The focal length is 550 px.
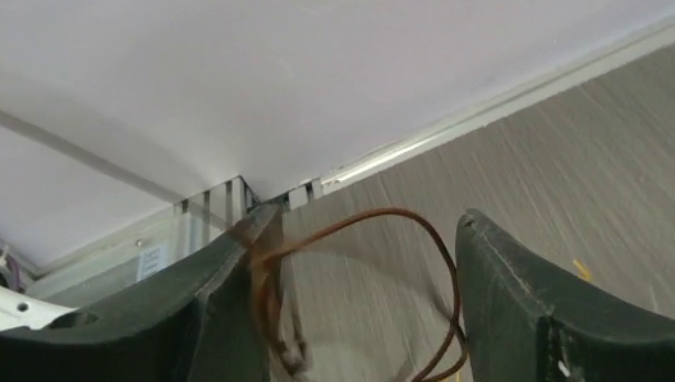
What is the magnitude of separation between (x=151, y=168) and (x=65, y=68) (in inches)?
5.68

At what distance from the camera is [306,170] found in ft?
2.26

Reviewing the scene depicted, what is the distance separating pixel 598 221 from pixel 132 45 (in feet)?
1.51

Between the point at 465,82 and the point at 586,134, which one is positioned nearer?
the point at 586,134

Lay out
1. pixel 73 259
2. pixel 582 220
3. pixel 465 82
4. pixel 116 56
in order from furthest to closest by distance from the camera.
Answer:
pixel 73 259
pixel 465 82
pixel 116 56
pixel 582 220

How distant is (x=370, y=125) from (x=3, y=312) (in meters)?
0.42

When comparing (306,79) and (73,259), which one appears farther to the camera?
(73,259)

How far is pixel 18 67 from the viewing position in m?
0.55

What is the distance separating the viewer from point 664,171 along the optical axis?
43.5 cm

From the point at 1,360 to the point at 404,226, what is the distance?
0.48 m

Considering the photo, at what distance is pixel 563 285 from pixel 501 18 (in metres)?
0.56

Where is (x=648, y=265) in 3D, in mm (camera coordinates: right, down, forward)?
(228, 54, 391)

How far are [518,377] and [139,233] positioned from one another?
2.150ft

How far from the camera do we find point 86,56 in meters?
0.55

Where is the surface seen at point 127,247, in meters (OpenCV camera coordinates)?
(-0.245, 0.065, 0.672)

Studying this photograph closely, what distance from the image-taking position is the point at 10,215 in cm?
66.7

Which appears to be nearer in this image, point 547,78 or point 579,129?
point 579,129

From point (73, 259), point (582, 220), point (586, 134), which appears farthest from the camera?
point (73, 259)

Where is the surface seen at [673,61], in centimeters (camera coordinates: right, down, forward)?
(32.9, -12.6, 50.9)

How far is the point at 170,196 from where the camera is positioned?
26.94 inches

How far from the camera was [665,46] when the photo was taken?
0.53 metres

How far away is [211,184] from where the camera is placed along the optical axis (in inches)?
26.87

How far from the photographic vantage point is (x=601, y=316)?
0.240 feet
